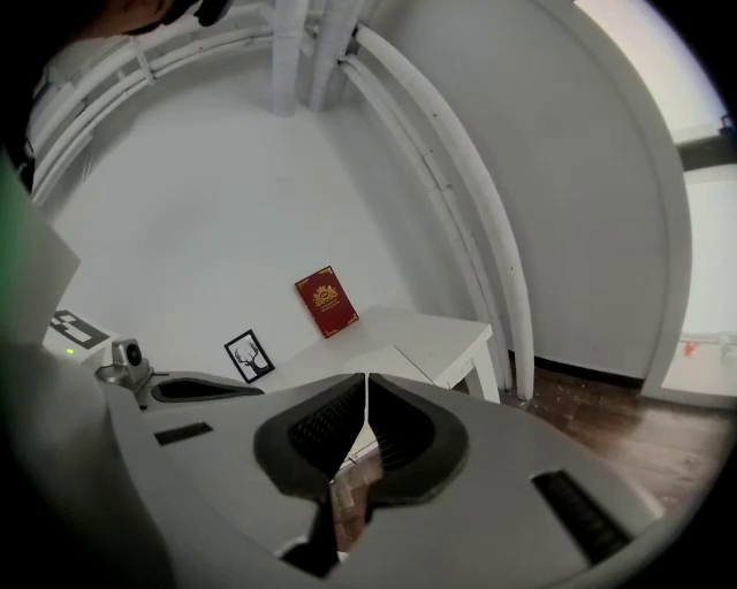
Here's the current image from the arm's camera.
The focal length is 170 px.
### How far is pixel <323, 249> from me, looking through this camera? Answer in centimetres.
78.0

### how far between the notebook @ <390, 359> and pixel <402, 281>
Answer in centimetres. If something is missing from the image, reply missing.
60.7

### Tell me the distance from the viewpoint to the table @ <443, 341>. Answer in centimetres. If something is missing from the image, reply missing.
33.0

